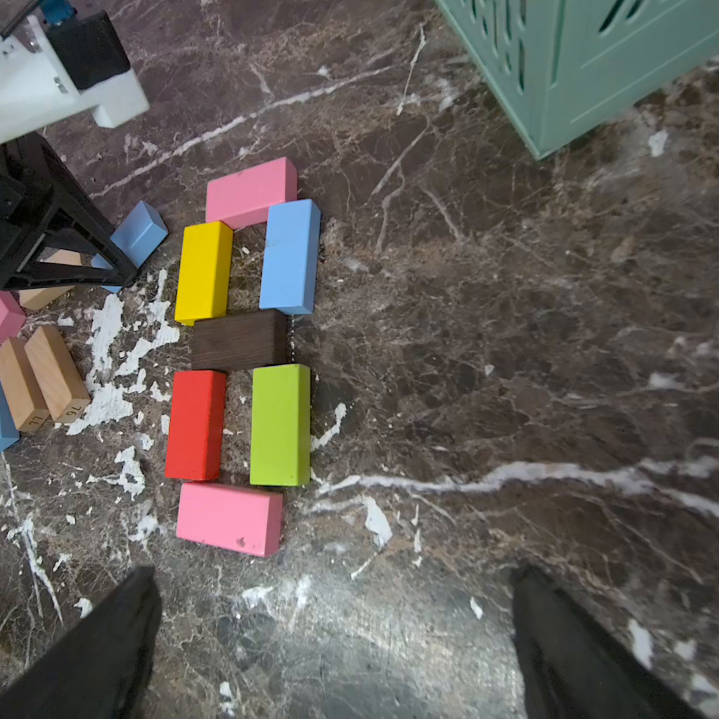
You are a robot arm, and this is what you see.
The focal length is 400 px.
### How long is the pink block at (243,193), as best you can tell, in millimeters? A rough figure will do.
63 mm

### What size is the light blue brick at (295,218) along its longest edge, in millimeters? A rough figure will do.
62 mm

### In the real world, how wide is the light blue brick at (295,218), in millimeters? A rough figure will do.
32 mm

### Before the grasp: does the pink block at (243,193) fit within a 71 mm grip aperture? (yes/no)
yes

### The light blue brick at (295,218) — depth, in millimeters? A rough figure will do.
234 mm

